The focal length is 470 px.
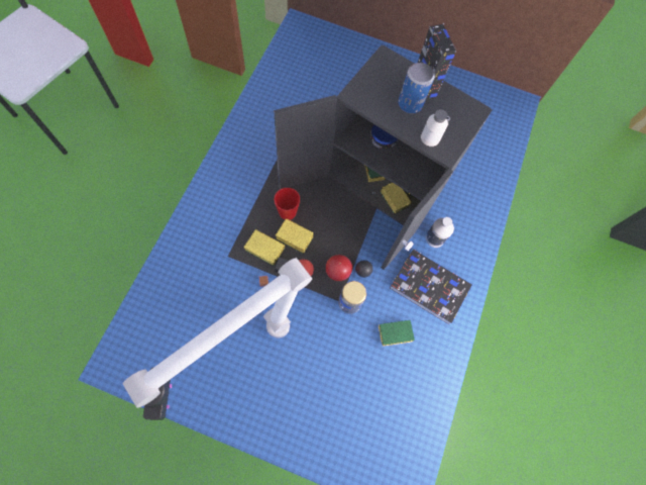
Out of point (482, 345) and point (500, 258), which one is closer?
point (482, 345)

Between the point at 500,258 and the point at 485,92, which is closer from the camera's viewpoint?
the point at 485,92

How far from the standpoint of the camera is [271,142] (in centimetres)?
168.2

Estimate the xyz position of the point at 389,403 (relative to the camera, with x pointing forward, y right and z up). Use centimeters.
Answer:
(139.0, 19.5, -47.5)

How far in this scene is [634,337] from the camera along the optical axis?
235.2cm

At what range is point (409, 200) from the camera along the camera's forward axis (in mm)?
1578

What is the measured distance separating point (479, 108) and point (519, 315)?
56.48 inches

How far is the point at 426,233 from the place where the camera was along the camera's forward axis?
1.586 meters

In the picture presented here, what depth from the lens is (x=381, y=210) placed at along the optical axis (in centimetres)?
160.5

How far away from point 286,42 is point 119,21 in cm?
118.8

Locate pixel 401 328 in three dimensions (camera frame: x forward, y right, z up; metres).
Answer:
(1.443, 0.240, -0.265)

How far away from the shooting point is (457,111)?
4.110 ft

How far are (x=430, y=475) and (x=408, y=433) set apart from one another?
0.401 ft

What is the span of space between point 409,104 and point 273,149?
0.614 metres

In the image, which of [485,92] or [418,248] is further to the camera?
[485,92]

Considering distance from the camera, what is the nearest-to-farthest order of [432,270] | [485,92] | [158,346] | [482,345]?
[158,346] → [432,270] → [485,92] → [482,345]

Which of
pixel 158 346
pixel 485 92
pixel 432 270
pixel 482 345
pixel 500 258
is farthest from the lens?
pixel 500 258

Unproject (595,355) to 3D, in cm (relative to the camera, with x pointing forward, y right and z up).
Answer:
(231.0, 134.0, -55.4)

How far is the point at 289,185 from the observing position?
5.274 feet

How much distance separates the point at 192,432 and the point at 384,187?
4.548ft

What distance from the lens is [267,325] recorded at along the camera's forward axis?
1.417m

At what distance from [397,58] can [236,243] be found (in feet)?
2.446

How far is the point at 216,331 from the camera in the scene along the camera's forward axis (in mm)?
1014
